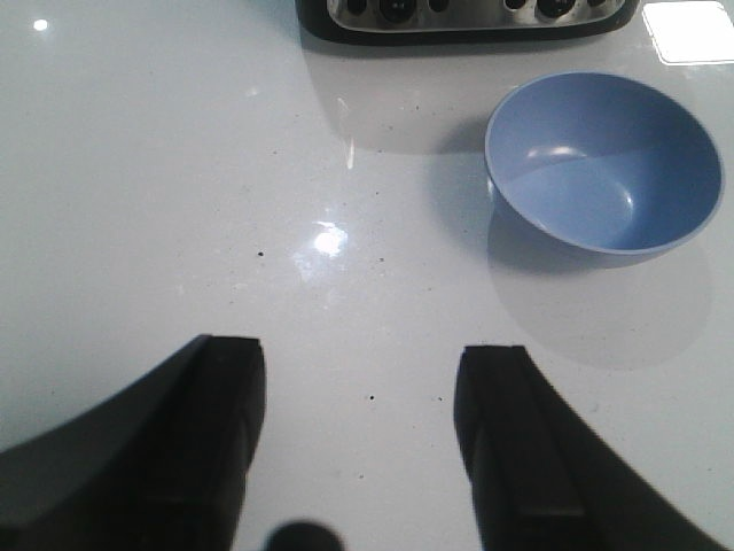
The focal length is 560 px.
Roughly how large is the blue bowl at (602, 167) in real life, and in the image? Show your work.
Physical span ≈ 13.2 cm
Opposite edges: (491, 118), (712, 215)
Span in pixels = √((712 - 491)² + (215 - 118)²) = 241 px
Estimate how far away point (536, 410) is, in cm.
9.1
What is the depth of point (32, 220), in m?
0.377
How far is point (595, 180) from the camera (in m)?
0.382
